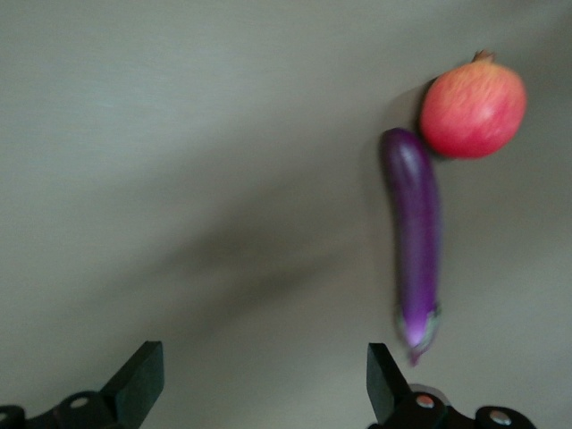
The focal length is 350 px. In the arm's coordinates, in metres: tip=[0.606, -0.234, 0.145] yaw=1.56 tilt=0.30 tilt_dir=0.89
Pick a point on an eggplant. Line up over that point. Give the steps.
Eggplant: pixel (406, 161)
Where the gripper would land: (236, 245)
Offset right in the picture ~ 0.144 m
Offset up in the picture ~ 0.070 m
Picture right, in the arm's axes = (cos(yaw), sin(yaw)) = (cos(1.56), sin(1.56)) = (0.011, 1.000)
Picture up, in the arm's axes = (-sin(yaw), cos(yaw)) = (-1.000, 0.011)
Move = offset right * picture right + offset up * picture up = 0.144 * (0.011, 1.000) + 0.070 * (-1.000, 0.011) = (-0.068, 0.145) m
Target = tip + move = (0.606, -0.234) + (-0.068, 0.145) = (0.538, -0.089) m
Length of the move = sqrt((-0.068)**2 + 0.145**2) = 0.160 m
Lined up before the move (within 0.02 m)? 0.160 >= 0.02, so no
